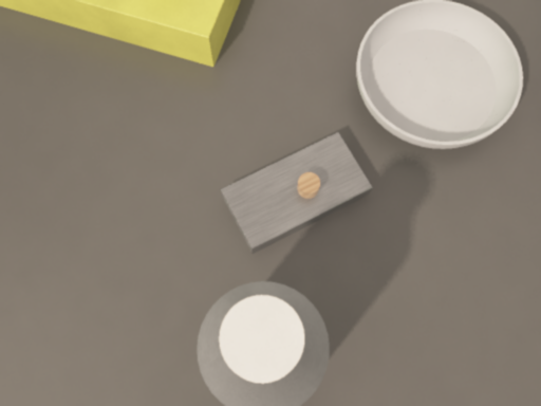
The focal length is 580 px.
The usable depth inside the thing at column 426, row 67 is 19 mm.
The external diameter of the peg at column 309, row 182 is 13 mm.
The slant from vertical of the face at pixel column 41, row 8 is 0°.
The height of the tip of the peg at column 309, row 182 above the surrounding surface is 10 mm.
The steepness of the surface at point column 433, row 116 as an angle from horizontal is 0°.
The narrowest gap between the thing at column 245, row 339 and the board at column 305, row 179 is 35 mm.
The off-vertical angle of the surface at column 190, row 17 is 90°.
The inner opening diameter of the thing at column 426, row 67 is 101 mm.
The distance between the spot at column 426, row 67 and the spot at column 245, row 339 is 259 mm.
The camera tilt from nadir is 18°.
